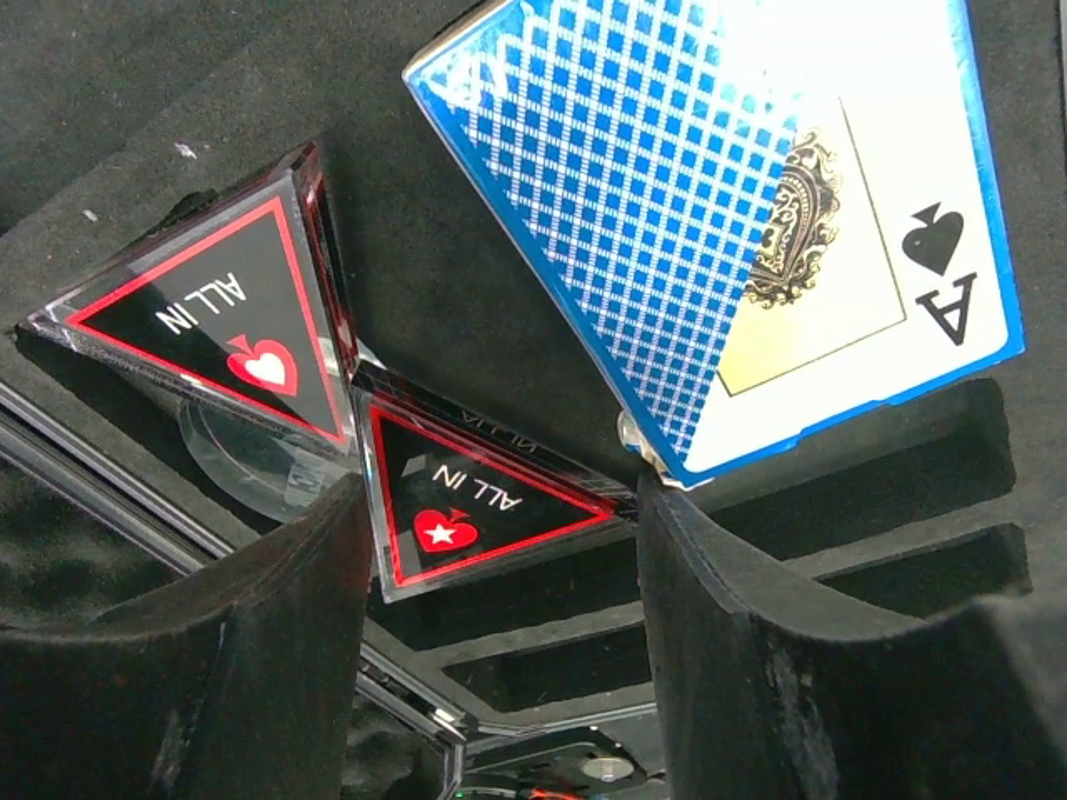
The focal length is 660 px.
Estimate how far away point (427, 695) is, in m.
0.229
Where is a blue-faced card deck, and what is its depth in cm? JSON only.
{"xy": [754, 170], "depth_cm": 9.1}
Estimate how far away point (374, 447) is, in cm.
13.5
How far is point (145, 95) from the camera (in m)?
0.119
